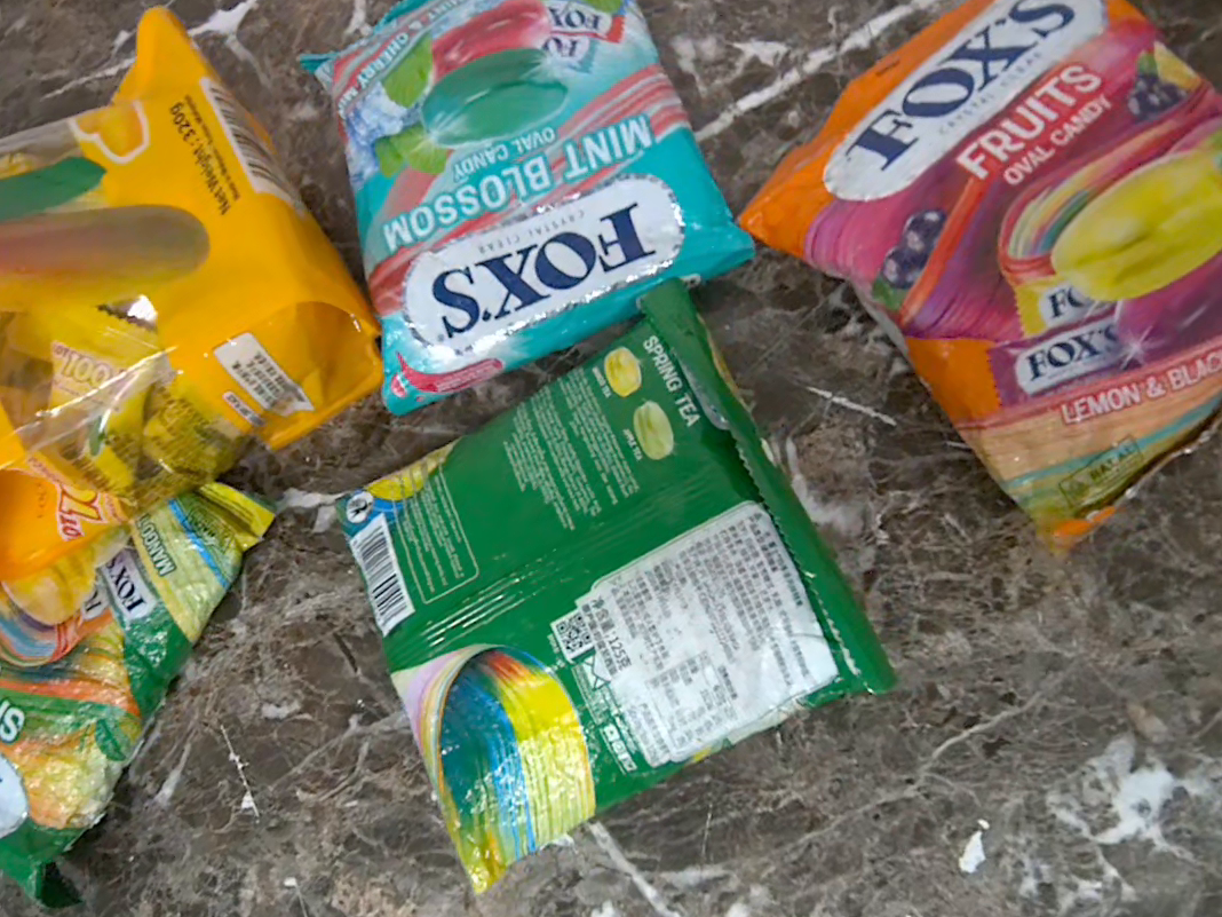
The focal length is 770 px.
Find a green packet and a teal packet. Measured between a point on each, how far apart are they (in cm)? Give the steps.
Green packet: at (606, 589), depth ≈ 23.2 cm
Teal packet: at (538, 197), depth ≈ 26.0 cm
Offset in the image plane ≈ 12.5 cm
Depth offset = 26.0 - 23.2 = 2.8 cm
Distance = √(offset in the image plane² + depth offset²) = √(12.5² + 2.8²) = 12.8 cm
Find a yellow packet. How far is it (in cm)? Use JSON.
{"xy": [126, 293], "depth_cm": 23.9}
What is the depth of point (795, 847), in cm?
23.6
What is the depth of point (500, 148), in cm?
25.9
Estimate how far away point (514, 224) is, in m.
0.261
